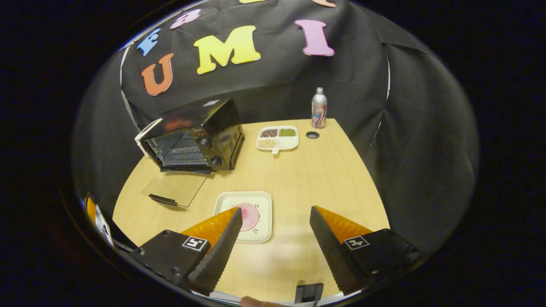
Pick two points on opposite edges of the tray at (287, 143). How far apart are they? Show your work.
Physical size ≈ 15.4 cm
Opposite edges: (256, 140), (298, 139)
Apparent size = √((298 - 256)² + (140 - 139)²) = 42 px
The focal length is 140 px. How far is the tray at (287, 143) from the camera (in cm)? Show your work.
Distance from the camera = focal length · physical size / apparent size = 140 · 15.4 / 42 = 51.3 cm
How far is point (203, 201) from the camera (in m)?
0.33
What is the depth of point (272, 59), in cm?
48.4
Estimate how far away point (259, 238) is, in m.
0.24
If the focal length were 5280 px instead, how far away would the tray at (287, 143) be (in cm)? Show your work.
Distance from the camera = focal length · physical size / apparent size = 5280 · 15.4 / 42 = 1936.0 cm
